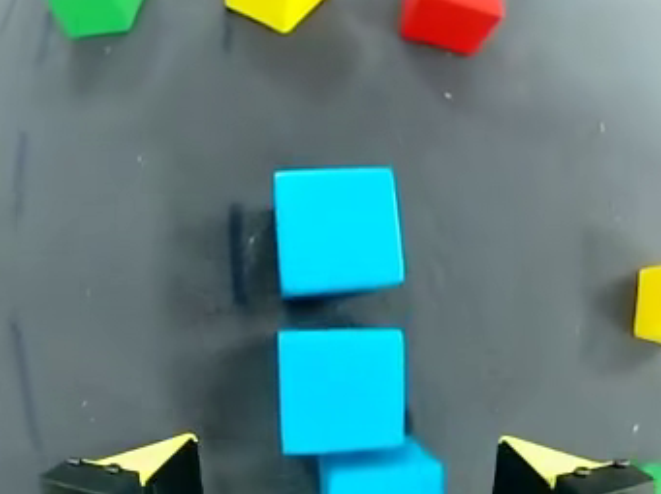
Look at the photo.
Tell me how wide the blue cube seen at 338,221 is. Somewhere near 3.0 centimeters.
